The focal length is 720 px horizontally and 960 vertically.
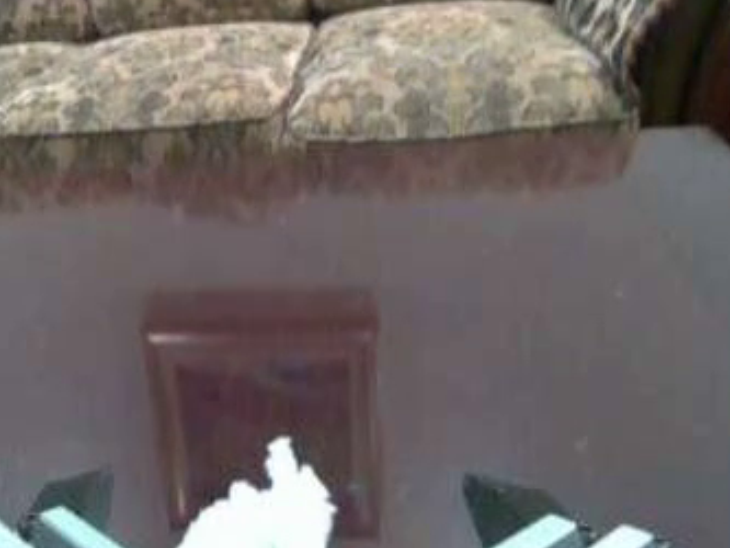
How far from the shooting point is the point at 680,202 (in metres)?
0.650

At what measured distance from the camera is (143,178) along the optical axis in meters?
0.763

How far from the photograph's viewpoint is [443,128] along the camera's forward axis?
3.656 ft

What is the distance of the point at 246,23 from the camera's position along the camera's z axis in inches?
64.33

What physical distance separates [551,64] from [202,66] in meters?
0.586

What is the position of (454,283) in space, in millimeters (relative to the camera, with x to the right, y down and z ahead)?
(66, 6, 563)

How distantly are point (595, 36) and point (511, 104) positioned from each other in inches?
8.68

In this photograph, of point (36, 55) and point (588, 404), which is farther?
point (36, 55)

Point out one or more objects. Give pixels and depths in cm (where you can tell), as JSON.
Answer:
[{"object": "table", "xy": [630, 378], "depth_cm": 47.0}, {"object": "white paper ball", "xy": [253, 522]}]

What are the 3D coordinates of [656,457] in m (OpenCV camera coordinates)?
(0.153, 0.074, 0.414)

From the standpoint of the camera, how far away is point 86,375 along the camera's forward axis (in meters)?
0.486

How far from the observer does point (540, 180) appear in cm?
69.3

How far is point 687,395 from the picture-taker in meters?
0.456

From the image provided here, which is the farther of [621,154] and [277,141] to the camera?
[277,141]

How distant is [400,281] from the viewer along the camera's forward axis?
57.0 cm

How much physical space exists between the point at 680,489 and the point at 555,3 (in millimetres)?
1292

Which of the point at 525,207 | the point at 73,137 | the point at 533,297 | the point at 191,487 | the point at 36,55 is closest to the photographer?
the point at 191,487
